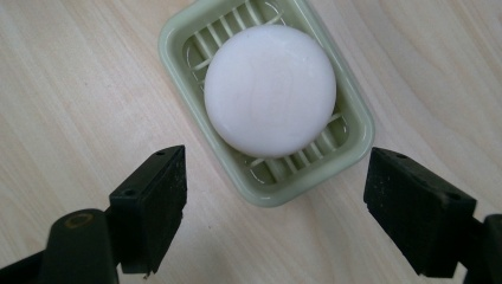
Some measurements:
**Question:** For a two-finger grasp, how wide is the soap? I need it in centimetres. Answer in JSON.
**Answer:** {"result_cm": 6}

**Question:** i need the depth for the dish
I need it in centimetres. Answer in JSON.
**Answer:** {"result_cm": 14}

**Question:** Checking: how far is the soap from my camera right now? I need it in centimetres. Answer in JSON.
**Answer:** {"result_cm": 12}

